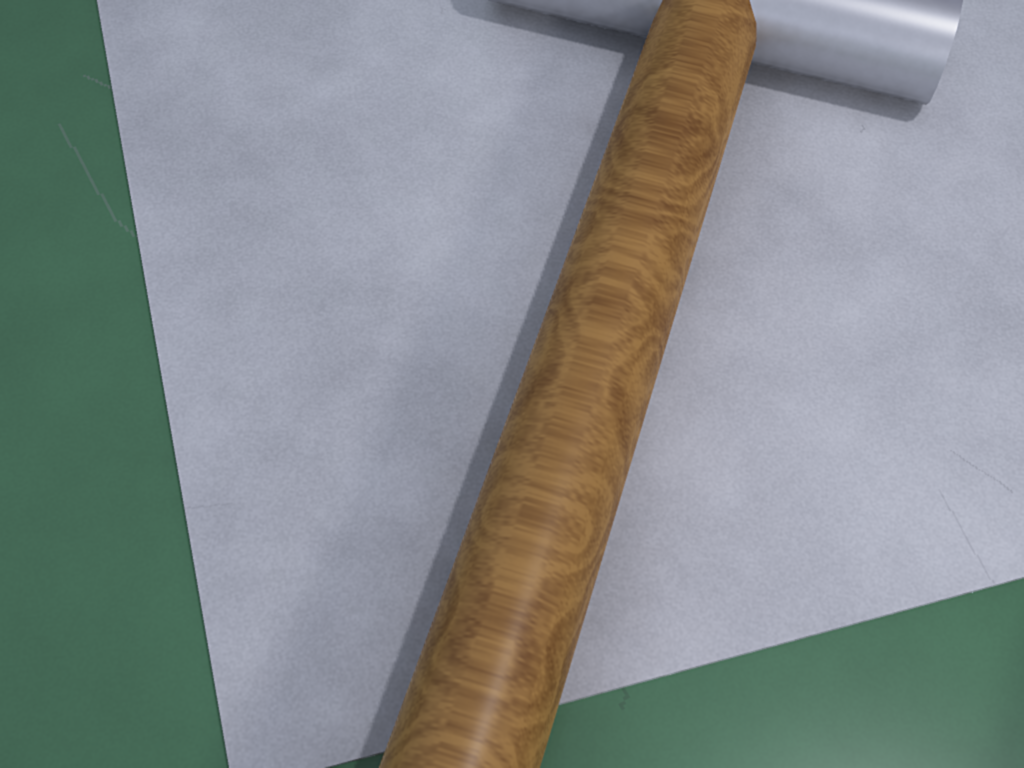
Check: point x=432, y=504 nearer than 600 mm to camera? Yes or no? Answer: yes
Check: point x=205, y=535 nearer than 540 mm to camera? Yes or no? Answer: yes
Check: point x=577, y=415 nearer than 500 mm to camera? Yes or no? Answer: yes
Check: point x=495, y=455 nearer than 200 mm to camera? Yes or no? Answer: no
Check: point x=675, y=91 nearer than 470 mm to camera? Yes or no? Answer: yes
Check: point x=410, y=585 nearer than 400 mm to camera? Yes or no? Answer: yes
